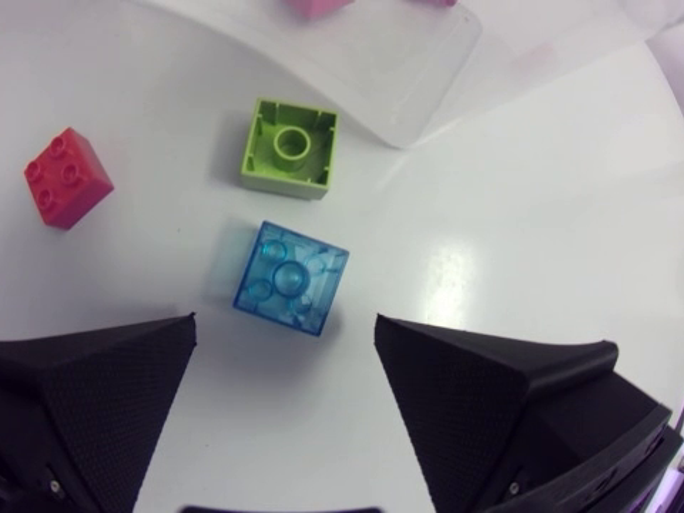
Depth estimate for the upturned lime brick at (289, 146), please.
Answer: I'd estimate 4.6 inches.
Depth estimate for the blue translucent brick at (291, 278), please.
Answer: I'd estimate 4.3 inches.
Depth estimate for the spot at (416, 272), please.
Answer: I'd estimate 5.6 inches.
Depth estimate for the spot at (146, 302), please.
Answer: I'd estimate 4.6 inches.
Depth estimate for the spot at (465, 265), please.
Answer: I'd estimate 5.8 inches.
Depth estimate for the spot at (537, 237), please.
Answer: I'd estimate 6.3 inches.
